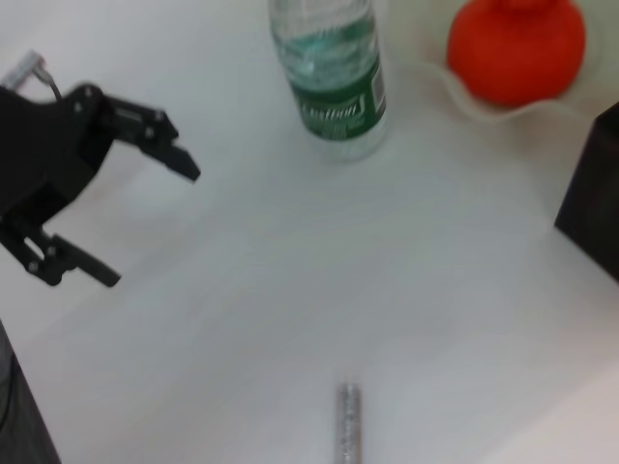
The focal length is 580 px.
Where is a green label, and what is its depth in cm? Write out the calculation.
Location: (340, 112)
Edges: (302, 117), (384, 93)
Size in the image = √((384 − 302)² + (117 − 93)²) = 85 px
Physical size ≈ 5.4 cm
Depth = focal length × physical size ÷ size in the image = 580 × 5.4 ÷ 85 = 36.8 cm
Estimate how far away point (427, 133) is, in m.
0.41
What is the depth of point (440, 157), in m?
0.40
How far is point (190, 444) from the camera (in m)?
0.35
